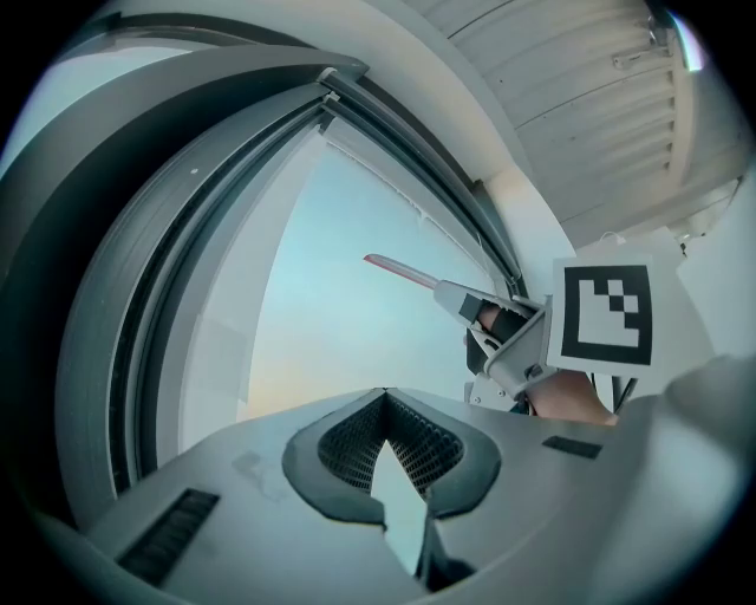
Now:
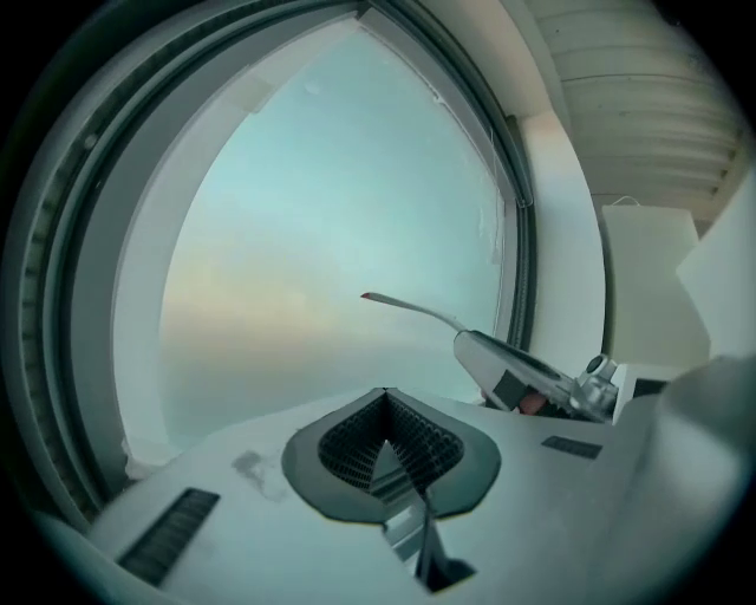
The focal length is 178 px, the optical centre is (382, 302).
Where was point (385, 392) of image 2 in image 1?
on the gripper
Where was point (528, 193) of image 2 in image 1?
[513, 264]
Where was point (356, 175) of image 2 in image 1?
hidden
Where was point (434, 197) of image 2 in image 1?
[442, 353]
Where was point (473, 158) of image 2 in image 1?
[462, 262]
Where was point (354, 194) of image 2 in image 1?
hidden
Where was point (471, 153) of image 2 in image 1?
[460, 256]
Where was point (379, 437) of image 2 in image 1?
on the gripper
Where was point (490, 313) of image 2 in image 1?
hidden
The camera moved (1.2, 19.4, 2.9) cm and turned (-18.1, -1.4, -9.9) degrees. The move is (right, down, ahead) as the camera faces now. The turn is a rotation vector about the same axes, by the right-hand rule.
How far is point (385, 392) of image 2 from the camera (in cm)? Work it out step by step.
Same point in image 1: it moves with the camera, so can't triangulate
Depth by eye ≈ 9.7 cm
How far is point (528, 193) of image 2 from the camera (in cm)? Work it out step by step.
Same point in image 1: (513, 264)
Lens distortion: too large to triangulate
Depth by eye ≈ 49.1 cm
